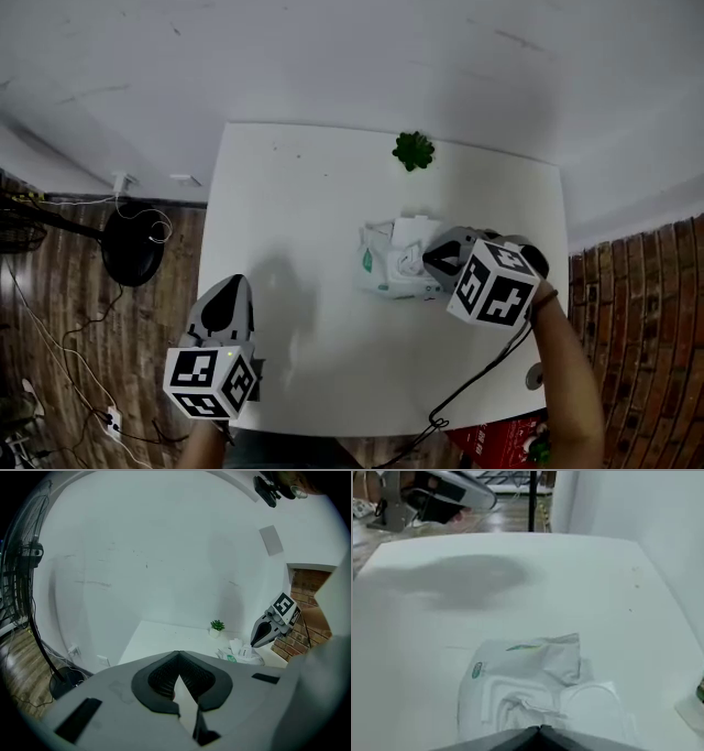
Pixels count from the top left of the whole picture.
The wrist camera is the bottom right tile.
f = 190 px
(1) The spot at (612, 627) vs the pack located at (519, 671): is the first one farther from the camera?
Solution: yes
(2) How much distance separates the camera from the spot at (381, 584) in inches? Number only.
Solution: 11.3
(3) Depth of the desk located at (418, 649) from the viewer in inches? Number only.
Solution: 8.3
